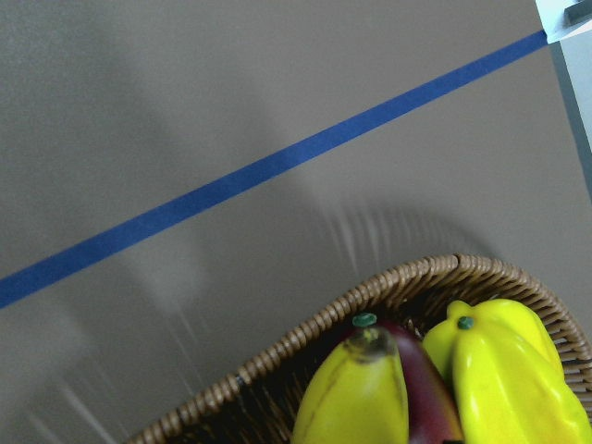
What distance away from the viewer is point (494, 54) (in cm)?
24.9

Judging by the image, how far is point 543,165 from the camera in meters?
0.27

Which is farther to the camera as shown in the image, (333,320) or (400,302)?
(400,302)

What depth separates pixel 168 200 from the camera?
0.599 ft

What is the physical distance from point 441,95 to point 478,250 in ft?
0.30

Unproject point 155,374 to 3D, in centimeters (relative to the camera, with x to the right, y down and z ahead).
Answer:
(-6.0, 6.6, 18.4)

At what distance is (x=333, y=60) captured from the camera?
20.9cm

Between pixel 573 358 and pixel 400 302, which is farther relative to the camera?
pixel 573 358

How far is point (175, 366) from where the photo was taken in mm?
187

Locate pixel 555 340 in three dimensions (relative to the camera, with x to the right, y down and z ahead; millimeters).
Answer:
(141, 66, 232)

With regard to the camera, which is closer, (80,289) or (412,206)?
(80,289)

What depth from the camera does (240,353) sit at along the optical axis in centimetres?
19.8

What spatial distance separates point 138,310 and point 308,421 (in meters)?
0.09

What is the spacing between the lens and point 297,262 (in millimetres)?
207

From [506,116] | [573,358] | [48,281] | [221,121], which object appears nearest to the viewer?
[48,281]

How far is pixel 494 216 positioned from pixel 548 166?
5.6cm

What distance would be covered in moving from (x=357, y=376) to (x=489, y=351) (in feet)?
0.22

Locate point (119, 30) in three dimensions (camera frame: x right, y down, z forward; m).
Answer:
(-0.071, -0.077, 0.172)

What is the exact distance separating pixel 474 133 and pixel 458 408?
0.15 metres

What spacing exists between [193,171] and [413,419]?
132 millimetres

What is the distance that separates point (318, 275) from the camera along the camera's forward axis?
21.2 centimetres

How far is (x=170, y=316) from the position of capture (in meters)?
0.18

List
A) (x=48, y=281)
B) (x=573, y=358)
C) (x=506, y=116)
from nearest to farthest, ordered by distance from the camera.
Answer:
(x=48, y=281) < (x=573, y=358) < (x=506, y=116)
